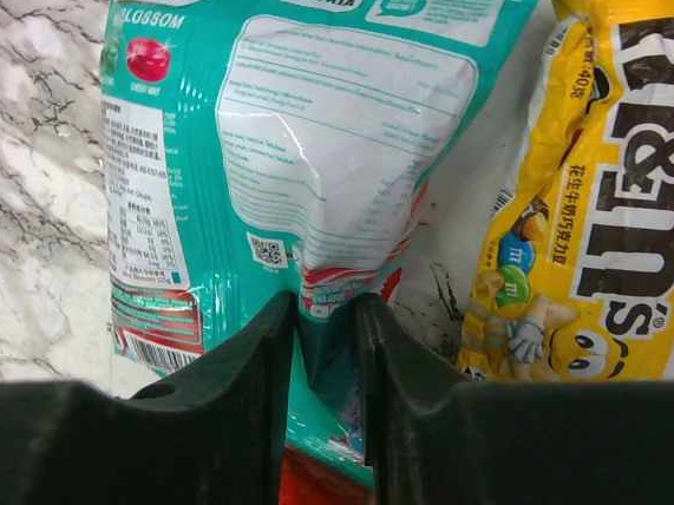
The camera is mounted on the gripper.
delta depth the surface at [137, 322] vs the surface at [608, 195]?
Approximately 4.9 cm
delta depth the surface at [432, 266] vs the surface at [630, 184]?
Approximately 4.6 cm
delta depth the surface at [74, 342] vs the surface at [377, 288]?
Approximately 9.6 cm
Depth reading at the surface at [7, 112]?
Approximately 20.3 cm
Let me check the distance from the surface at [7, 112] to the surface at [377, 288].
Approximately 18.6 cm
